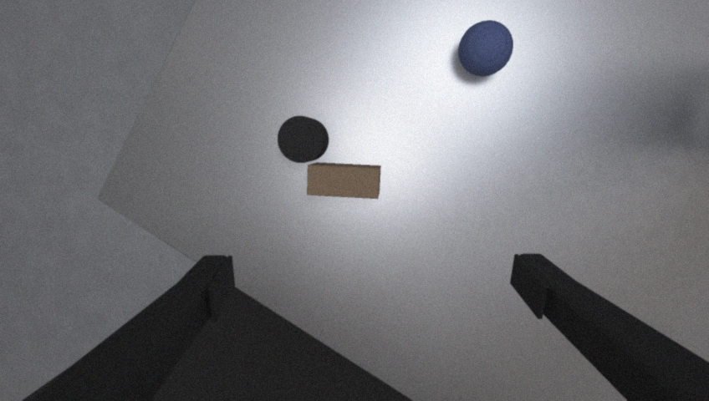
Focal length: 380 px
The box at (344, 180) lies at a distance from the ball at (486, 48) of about 0.150 m.
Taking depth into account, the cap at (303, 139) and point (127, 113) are 0.962 m apart.
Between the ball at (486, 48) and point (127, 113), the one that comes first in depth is the ball at (486, 48).
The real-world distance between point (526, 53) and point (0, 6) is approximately 1.399 m.
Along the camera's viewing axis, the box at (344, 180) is 0.317 m out.
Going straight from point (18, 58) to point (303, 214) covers 1.208 m.
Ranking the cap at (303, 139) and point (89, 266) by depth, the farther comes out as point (89, 266).
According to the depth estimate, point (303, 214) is 0.370 m from the camera.
